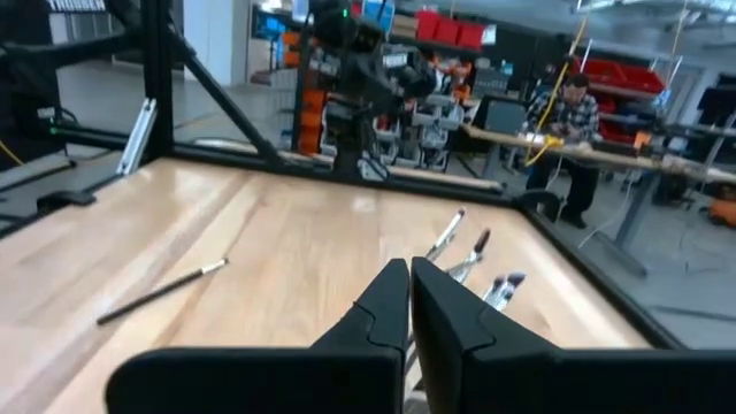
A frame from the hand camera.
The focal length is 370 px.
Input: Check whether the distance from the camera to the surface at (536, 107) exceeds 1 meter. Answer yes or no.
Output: yes
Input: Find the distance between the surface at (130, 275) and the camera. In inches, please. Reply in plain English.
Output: The z-distance from the camera to the surface at (130, 275) is 14.9 inches.
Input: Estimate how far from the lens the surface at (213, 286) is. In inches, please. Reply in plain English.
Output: Seen from the camera, the surface at (213, 286) lies at a depth of 15.1 inches.
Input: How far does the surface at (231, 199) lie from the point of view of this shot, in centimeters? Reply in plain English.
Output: From where the picture was taken, the surface at (231, 199) is about 58.7 centimeters away.
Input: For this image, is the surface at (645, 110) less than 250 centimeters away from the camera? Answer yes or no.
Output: no
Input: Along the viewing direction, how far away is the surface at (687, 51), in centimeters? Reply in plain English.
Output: The surface at (687, 51) sits 439.8 centimeters from the camera.
